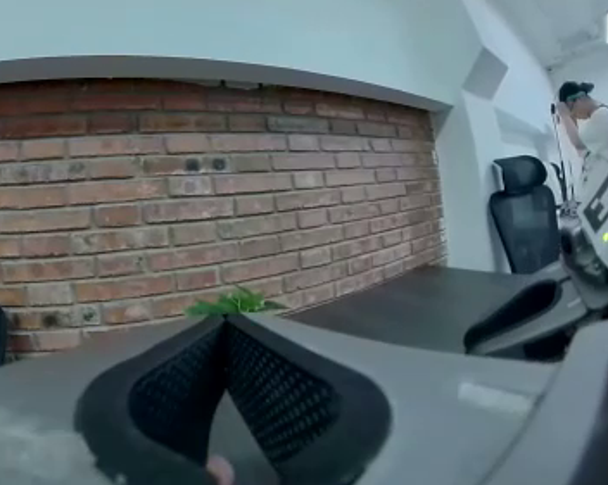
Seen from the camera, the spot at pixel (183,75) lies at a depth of 48 cm.
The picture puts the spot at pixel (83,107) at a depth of 40 cm.
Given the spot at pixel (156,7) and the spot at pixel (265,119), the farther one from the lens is the spot at pixel (265,119).
